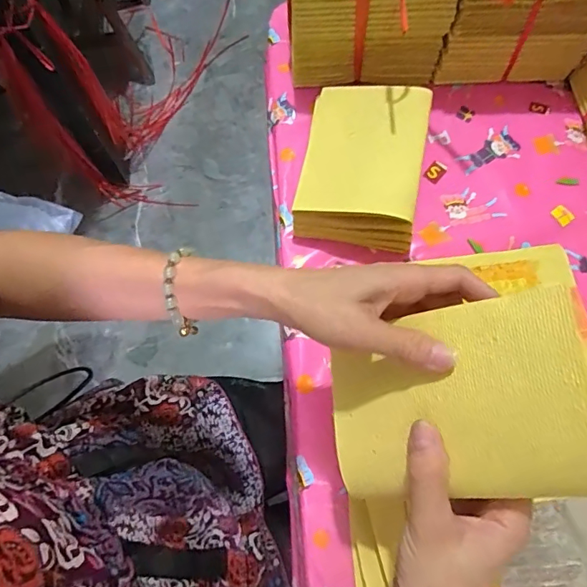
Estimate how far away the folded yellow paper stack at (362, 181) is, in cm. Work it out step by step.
Opposite edges: (373, 86), (348, 244)
Physical size: about 16.6 cm
Apparent size = sqrt((373 - 348)^2 + (244 - 86)^2) = 160 px
Focal length: about 480 px
Depth = focal length * physical size / apparent size = 480 * 16.6 / 160 = 49.8 cm
